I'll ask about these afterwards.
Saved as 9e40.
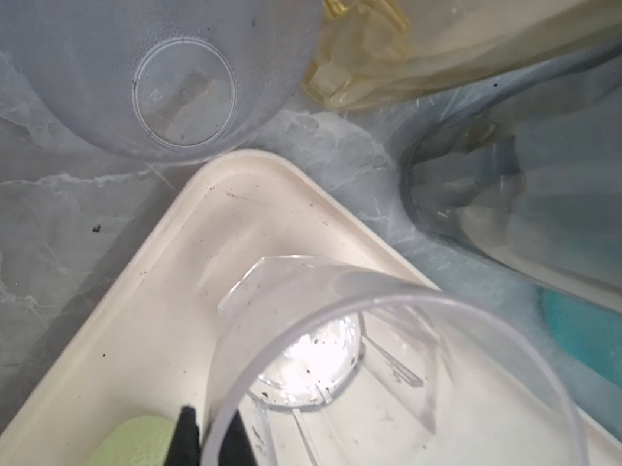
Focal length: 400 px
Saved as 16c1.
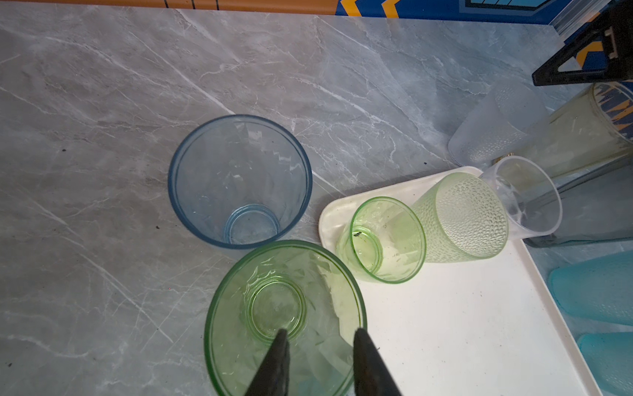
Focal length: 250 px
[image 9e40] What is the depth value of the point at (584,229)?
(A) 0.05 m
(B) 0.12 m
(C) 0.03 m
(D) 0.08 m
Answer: (B) 0.12 m
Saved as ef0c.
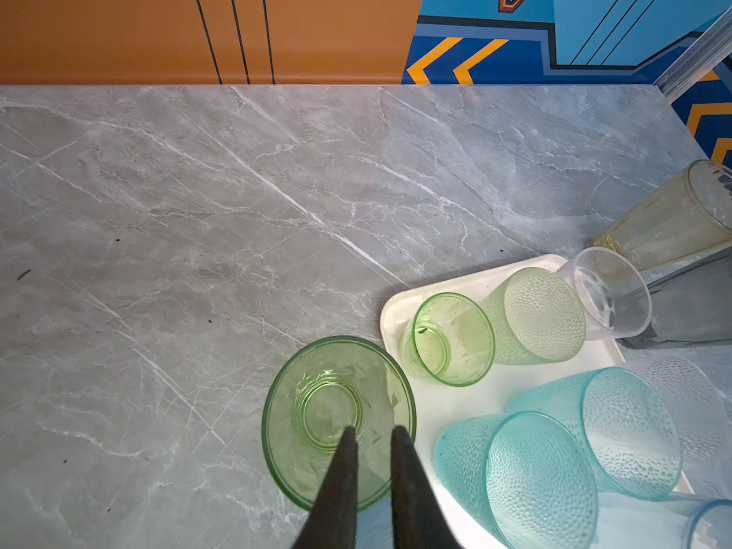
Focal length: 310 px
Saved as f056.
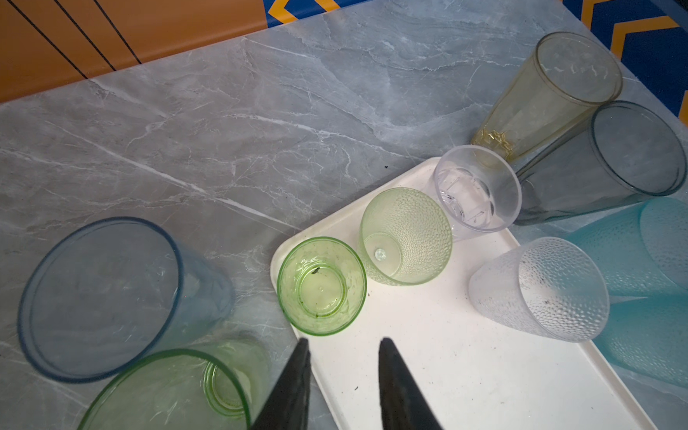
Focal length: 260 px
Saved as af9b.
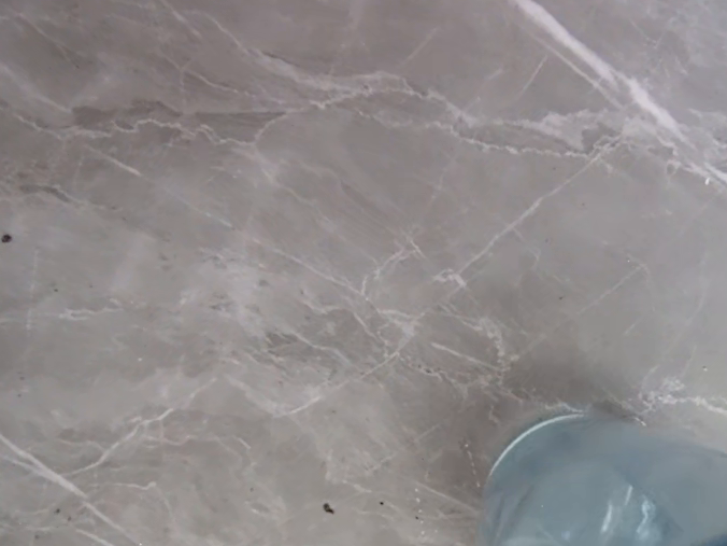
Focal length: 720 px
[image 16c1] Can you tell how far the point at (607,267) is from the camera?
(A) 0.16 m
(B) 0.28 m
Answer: (B) 0.28 m
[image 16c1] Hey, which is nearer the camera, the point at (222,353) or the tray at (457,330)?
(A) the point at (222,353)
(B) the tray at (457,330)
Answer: (A) the point at (222,353)
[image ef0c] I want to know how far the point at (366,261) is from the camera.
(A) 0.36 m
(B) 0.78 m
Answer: (A) 0.36 m
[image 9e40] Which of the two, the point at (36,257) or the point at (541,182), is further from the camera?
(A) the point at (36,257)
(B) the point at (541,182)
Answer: (A) the point at (36,257)
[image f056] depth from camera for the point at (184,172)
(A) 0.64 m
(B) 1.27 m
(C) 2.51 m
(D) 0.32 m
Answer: (D) 0.32 m
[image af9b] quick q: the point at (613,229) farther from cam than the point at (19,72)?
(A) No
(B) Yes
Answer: (A) No
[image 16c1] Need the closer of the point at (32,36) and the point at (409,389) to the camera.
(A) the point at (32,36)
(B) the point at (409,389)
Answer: (B) the point at (409,389)
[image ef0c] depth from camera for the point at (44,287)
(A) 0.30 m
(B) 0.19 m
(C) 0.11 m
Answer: (A) 0.30 m
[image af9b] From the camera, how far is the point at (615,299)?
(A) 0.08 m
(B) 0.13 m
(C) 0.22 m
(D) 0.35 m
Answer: (C) 0.22 m
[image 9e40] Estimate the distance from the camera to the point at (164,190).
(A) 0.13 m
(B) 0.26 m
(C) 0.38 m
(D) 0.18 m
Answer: (D) 0.18 m
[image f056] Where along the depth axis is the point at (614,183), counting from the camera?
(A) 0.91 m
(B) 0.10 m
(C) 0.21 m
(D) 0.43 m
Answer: (C) 0.21 m
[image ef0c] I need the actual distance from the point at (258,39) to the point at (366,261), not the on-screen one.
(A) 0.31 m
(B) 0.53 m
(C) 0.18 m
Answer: (A) 0.31 m
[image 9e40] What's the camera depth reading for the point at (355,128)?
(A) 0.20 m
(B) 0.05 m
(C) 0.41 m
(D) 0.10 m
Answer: (A) 0.20 m
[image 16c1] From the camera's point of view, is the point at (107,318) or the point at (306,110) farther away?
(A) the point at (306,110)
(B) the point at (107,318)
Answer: (A) the point at (306,110)
